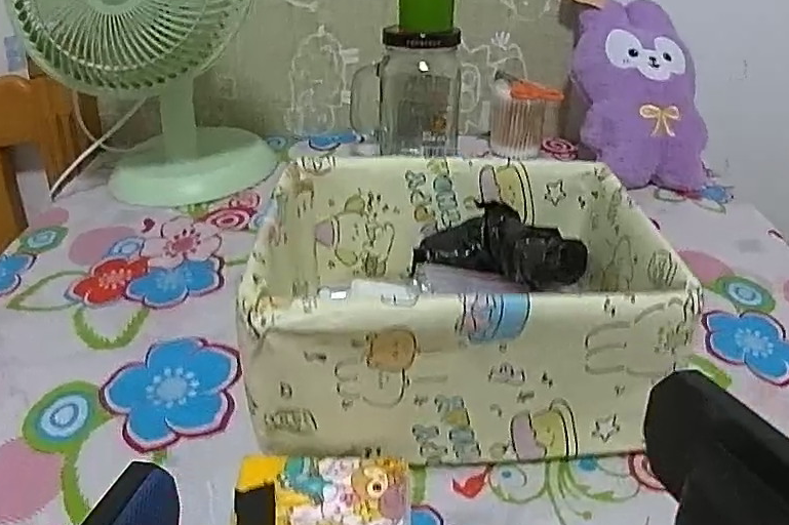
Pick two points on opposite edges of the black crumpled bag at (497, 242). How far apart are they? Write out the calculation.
Physical size ≈ 8.9 cm
Edge pixels: (438, 229), (587, 262)
Apparent size = sqrt((587 - 438)^2 + (262 - 229)^2) = 153 px
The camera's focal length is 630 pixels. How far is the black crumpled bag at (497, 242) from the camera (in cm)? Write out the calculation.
Depth = focal length * physical size / apparent size = 630 * 8.9 / 153 = 36.6 cm
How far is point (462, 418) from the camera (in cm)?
27.3
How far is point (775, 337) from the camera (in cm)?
39.3
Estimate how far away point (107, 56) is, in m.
0.424
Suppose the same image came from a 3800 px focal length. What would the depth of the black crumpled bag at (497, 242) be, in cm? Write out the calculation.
Depth = focal length * physical size / apparent size = 3800 * 8.9 / 153 = 221.0 cm
